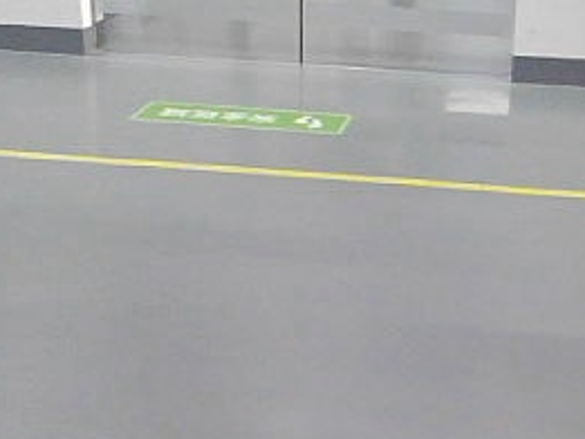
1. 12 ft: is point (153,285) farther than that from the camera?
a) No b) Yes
a)
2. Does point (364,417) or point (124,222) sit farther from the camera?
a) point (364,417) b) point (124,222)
b)
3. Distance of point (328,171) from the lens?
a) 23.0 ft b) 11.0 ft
b)
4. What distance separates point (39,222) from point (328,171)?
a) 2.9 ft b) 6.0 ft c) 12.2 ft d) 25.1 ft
a)
